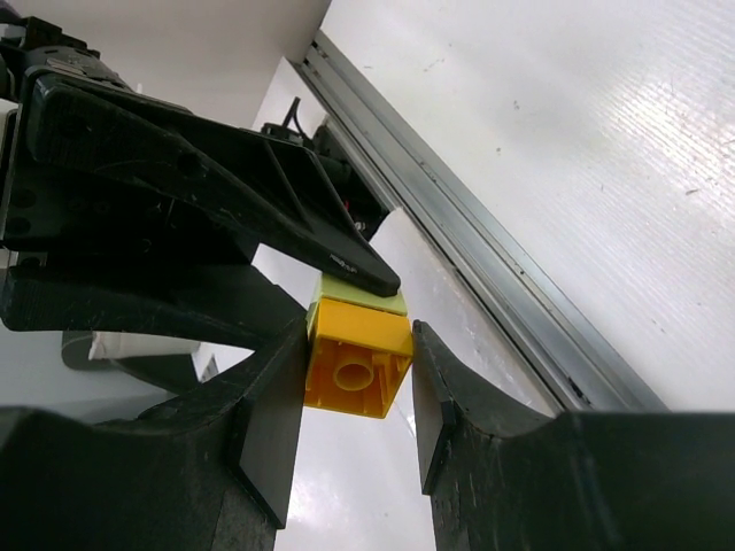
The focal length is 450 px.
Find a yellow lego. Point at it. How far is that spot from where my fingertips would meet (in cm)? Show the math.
Where the fingertips would meet: at (359, 330), depth ~ 14.9 cm
Yellow lego: at (358, 330), depth ~ 14.1 cm
Forward = object depth - fingertip depth = 14.1 - 14.9 = -0.8 cm
Right of the fingertips ~ 0.0 cm
Down from the fingertips ~ -0.1 cm
Straight-line distance = sqrt(forward**2 + right**2 + down**2) = sqrt((-0.8)**2 + 0.0**2 + (-0.1)**2) = 0.8 cm
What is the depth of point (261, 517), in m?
0.089
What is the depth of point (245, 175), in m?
0.179
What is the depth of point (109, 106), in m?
0.129
